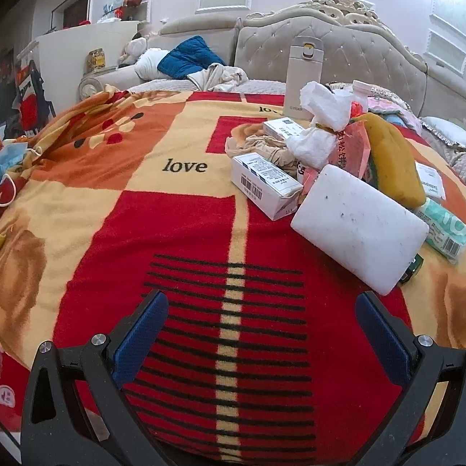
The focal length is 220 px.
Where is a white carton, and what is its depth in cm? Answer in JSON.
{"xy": [274, 191], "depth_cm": 17.6}
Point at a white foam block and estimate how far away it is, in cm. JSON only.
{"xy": [364, 230], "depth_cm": 13.4}
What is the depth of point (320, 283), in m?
0.149
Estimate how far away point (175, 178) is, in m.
0.225
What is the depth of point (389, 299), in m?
0.141
